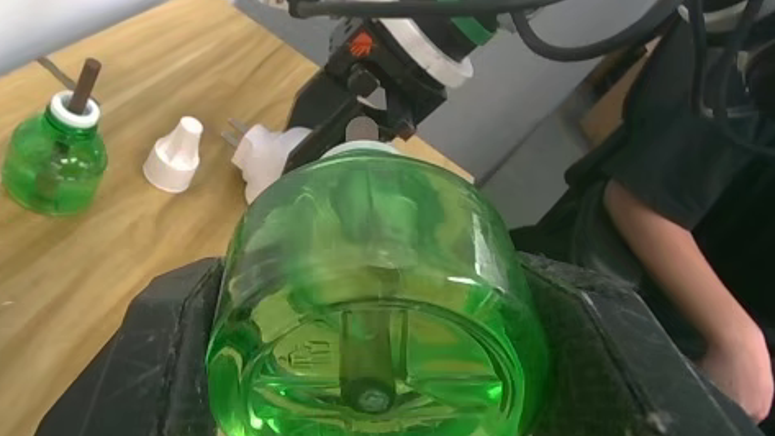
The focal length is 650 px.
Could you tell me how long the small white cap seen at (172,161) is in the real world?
Approximately 4 cm

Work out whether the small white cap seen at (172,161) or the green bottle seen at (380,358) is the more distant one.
The small white cap

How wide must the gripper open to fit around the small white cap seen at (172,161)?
Approximately 2 cm

